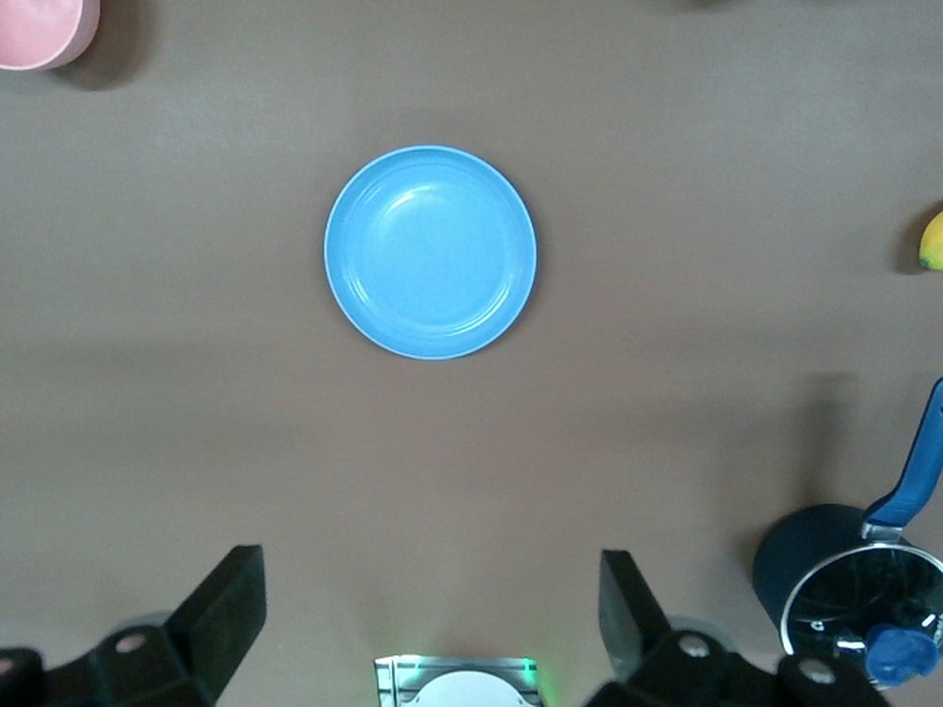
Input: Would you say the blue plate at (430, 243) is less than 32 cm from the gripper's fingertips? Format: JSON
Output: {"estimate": false}
